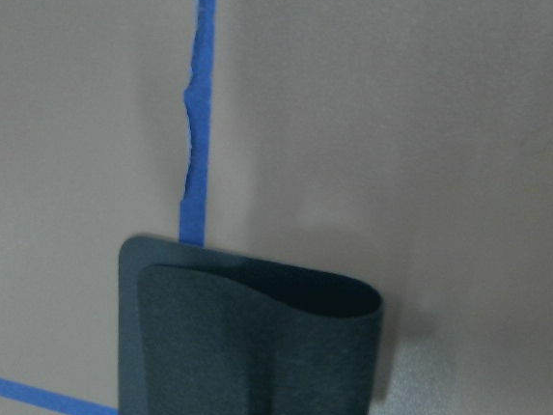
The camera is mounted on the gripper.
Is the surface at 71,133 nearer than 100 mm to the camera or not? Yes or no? No.
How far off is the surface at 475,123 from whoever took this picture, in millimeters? The depth is 135 mm.
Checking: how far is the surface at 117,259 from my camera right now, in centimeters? That's 17.7 cm.
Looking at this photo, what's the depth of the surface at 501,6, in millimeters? Maybe 125 mm.
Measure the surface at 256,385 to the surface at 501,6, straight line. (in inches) They're about 5.6 in apart.
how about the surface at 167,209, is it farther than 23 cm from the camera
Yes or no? No.
